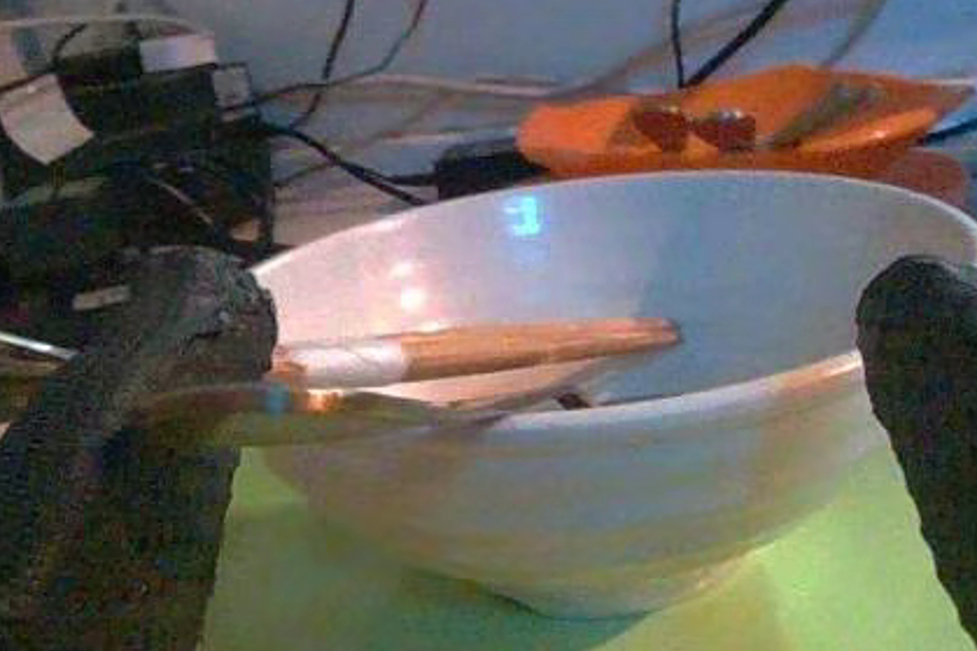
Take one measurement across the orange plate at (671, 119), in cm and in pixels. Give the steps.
Real size ~ 18.6 cm
Opposite edges: (528, 118), (936, 122)
Size in pixels = sqrt((936 - 528)**2 + (122 - 118)**2) = 408 px
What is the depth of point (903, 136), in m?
0.367
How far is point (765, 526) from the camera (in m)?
0.145
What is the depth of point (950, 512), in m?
0.083
